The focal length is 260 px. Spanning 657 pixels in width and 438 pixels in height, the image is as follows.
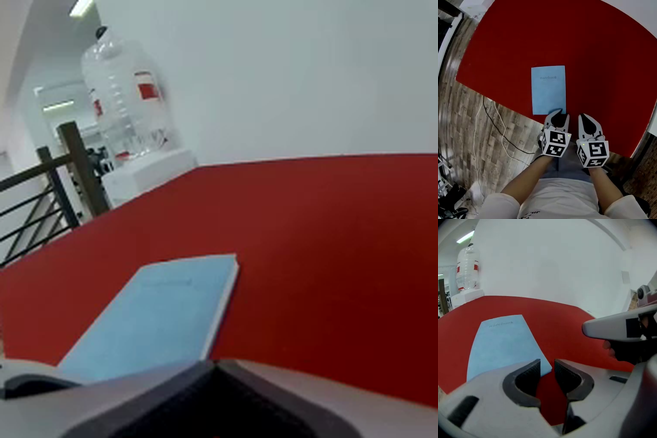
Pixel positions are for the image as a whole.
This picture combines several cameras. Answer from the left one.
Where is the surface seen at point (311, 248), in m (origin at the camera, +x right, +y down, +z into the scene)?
(0.117, 0.037, 0.321)

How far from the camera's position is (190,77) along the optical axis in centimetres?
88.1

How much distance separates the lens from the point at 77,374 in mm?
203

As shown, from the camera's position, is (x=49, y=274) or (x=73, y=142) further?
(x=73, y=142)

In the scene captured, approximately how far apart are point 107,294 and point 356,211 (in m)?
0.385

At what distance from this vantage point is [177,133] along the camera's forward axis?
105.3cm

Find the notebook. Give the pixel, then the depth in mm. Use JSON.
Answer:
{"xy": [154, 307], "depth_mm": 275}

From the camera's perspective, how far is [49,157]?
2990mm

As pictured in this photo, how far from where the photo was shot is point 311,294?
0.813 feet

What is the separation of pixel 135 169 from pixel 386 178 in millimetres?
758

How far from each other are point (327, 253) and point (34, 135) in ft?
15.860

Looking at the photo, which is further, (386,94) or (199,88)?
(199,88)

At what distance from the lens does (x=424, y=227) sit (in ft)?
0.943

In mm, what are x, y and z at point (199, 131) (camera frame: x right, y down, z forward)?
(-71, -332, 974)

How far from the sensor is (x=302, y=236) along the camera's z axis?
0.352 m

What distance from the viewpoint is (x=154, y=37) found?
896 millimetres

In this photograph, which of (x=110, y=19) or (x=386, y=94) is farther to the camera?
(x=110, y=19)

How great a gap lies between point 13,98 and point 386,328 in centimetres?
481.1
